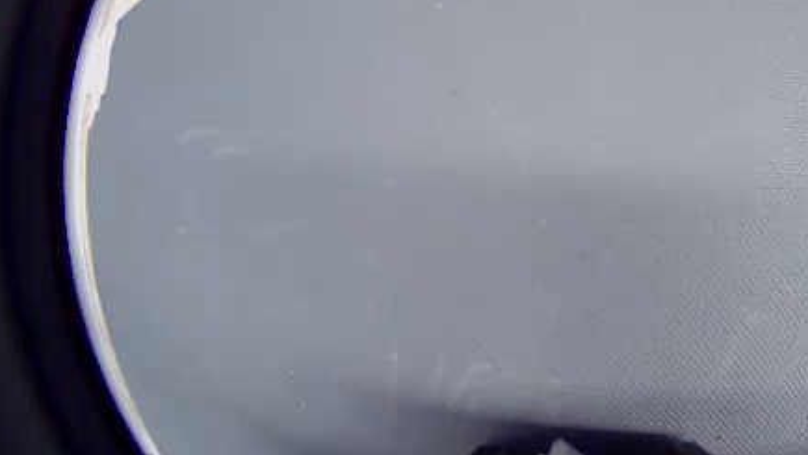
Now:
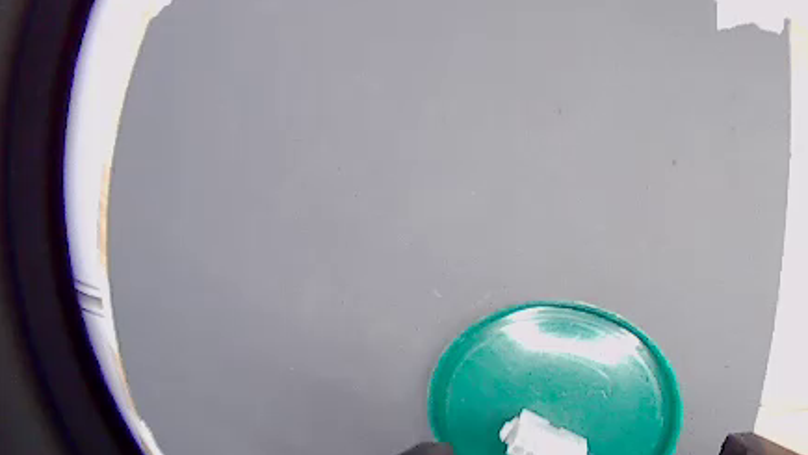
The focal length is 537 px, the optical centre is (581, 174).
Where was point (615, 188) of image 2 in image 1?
out of view
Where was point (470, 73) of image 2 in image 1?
[772, 342]
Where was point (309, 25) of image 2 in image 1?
[305, 212]
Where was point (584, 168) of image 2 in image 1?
out of view
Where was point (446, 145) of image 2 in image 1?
out of view
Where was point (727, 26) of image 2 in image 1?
out of view
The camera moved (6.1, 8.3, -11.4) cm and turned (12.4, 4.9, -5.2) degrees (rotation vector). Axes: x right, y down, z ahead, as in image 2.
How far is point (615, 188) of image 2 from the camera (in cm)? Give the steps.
Match in image 1: out of view, so can't triangulate
Estimated depth ≈ 18.1 cm
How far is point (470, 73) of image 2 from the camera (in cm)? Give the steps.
Match in image 1: (772, 342)
Lens distortion: too large to triangulate
Estimated depth ≈ 18.6 cm
